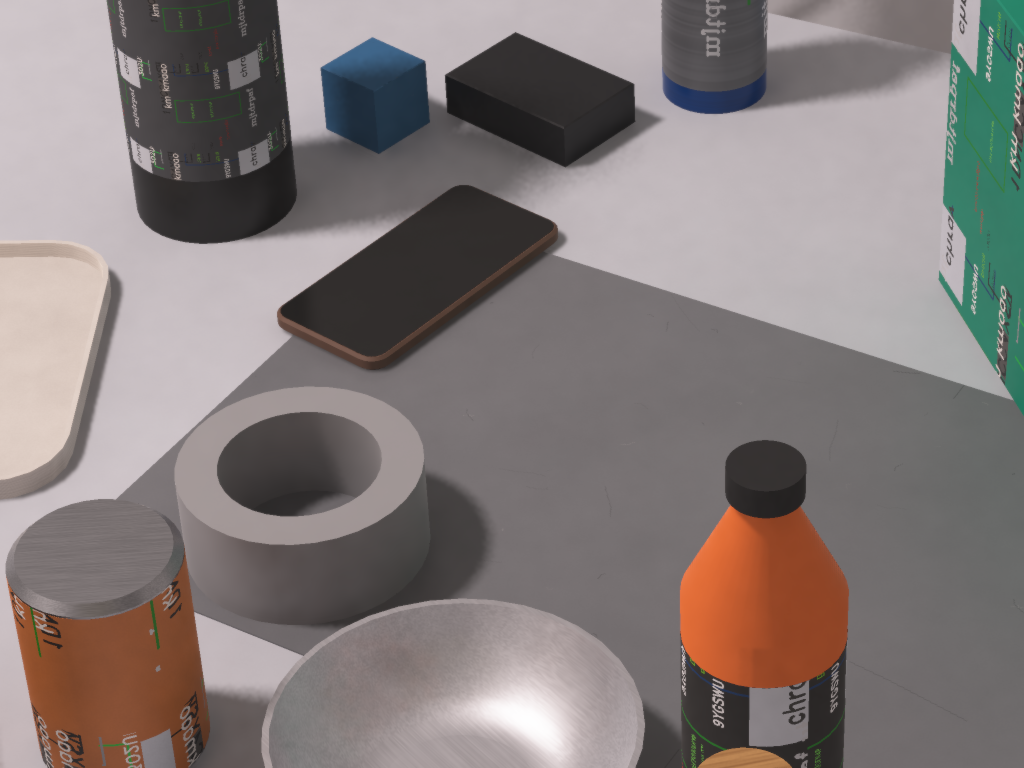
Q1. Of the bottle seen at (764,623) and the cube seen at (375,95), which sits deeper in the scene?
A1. The cube

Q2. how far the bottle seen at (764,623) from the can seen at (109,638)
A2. 28 cm

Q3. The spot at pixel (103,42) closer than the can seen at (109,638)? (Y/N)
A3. N

